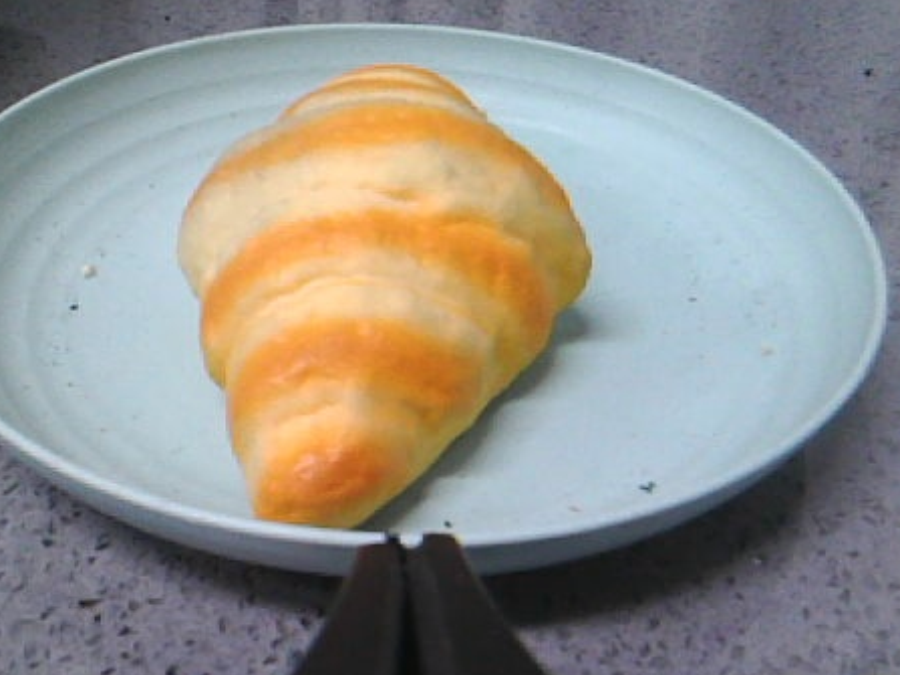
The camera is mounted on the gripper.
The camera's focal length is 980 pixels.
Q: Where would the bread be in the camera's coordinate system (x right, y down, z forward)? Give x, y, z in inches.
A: -0.3, -0.3, 6.8
